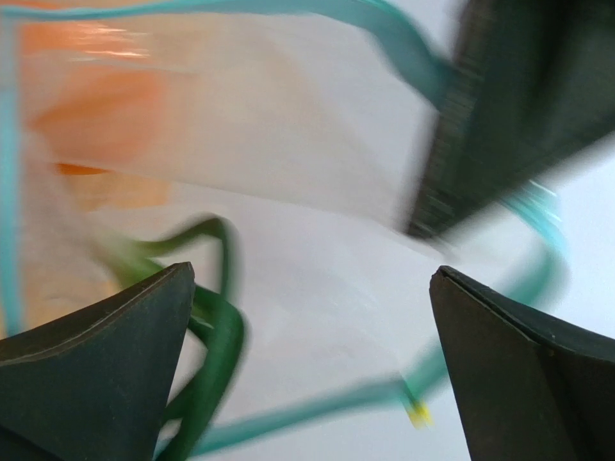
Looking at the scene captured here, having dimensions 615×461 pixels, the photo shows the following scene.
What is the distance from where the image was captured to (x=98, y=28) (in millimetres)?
291

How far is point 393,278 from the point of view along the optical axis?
1.232 ft

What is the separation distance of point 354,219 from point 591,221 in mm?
218

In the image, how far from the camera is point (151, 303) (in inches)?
4.53

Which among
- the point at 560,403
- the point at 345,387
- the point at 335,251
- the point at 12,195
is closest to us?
the point at 560,403

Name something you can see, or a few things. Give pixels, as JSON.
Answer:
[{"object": "curled green onion", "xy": [235, 336]}]

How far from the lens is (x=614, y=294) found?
1.159 feet

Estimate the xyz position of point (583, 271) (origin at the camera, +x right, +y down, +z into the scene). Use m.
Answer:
(0.246, 0.037, 0.362)

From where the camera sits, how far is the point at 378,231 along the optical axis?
389 millimetres

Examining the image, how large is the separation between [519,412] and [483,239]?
31.9 centimetres

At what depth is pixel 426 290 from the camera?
370 mm

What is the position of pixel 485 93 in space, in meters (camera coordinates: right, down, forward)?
(0.044, -0.034, 0.101)

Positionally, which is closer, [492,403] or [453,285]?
[492,403]

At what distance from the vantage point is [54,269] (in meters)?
0.267

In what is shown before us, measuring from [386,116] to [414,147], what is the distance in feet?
0.138

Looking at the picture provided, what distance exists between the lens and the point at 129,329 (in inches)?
4.00

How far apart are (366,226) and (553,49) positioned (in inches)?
11.61

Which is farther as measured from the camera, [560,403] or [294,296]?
[294,296]
